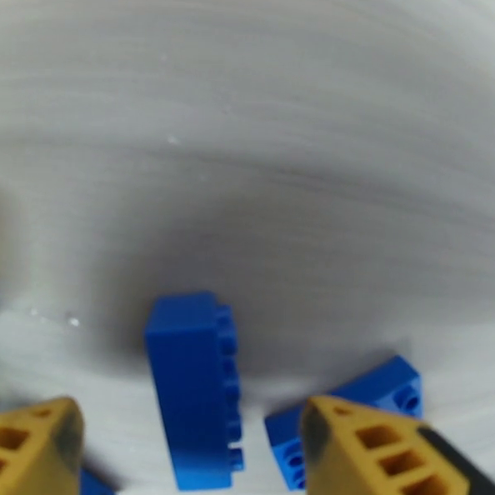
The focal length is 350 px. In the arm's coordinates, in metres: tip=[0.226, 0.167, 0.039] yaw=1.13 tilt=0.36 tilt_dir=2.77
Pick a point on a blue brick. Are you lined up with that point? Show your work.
Blue brick: at (194, 363)
Where the gripper would land: (203, 416)
Offset right in the picture ≈ -0.002 m
Offset up in the picture ≈ 0.019 m
Picture right, in the arm's axes = (cos(yaw), sin(yaw)) = (cos(1.13), sin(1.13)) = (0.427, 0.904)
Picture up, in the arm's axes = (-sin(yaw), cos(yaw)) = (-0.904, 0.427)
Move = offset right × picture right + offset up × picture up = -0.002 × (0.427, 0.904) + 0.019 × (-0.904, 0.427) = (-0.018, 0.006) m
New position = tip + move = (0.226, 0.167) + (-0.018, 0.006) = (0.208, 0.173) m
Length of the move = √((-0.018)² + 0.006²) = 0.019 m
Lined up (within 0.02 m)? 0.019 < 0.02, so yes
